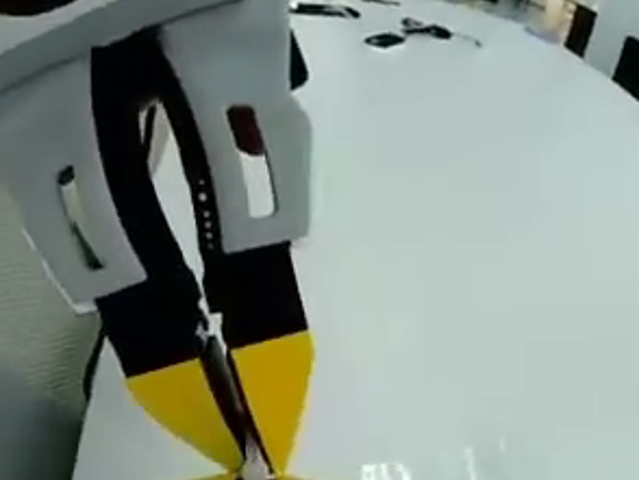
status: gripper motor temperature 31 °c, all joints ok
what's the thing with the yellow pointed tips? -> a robot gripper
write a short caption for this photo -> a robot gripper with its fingers together hovers over a mostly bare, pale surface.
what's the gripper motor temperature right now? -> the gripper motor is at 31 °c.
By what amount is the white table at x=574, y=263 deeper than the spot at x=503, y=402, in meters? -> 0.131 m more distance.
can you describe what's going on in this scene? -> a two-fingered gripper reaches in from the left side of the view, above a smooth, pale table. most of the table is empty, with a few small dark items near the far edge. some reflections show on the shiny surface near the bottom.
